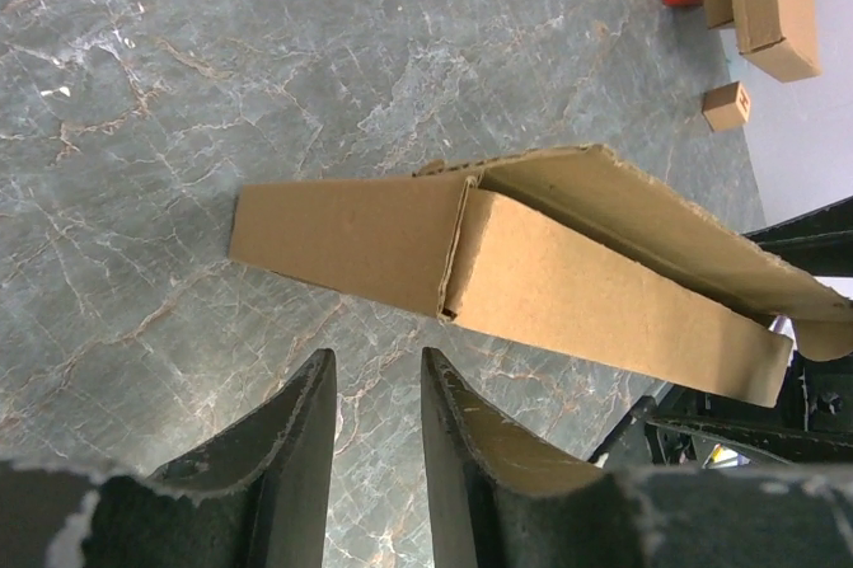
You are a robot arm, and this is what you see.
- How distant is the box @ (542,247) from the gripper fingertips?
- 0.053 metres
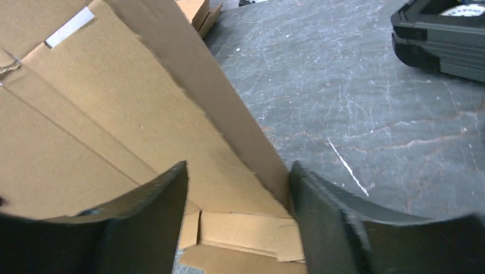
- How distant is the case @ (438,41) from the gripper fingertips?
- 0.180 metres
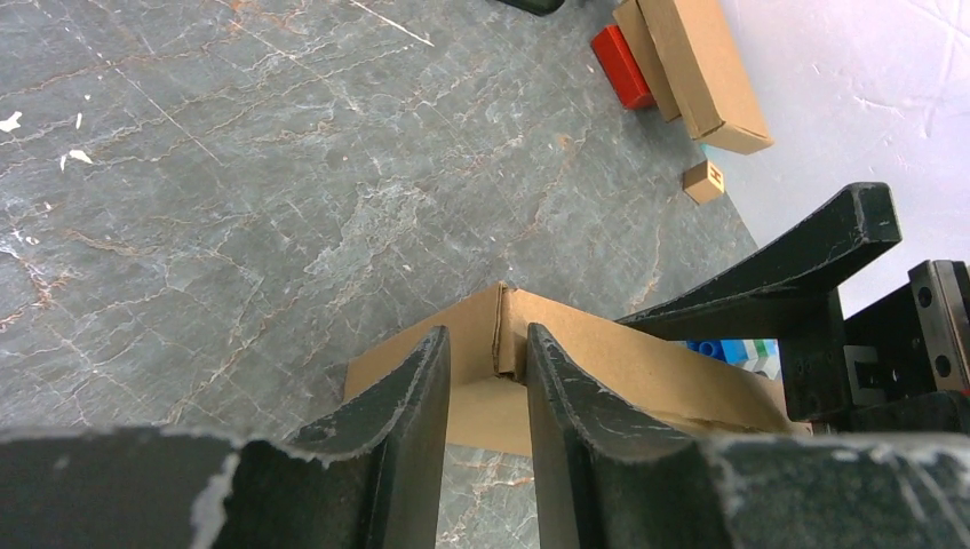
- How distant is the cardboard @ (698,54) from the gripper fingertips?
- 0.429 metres
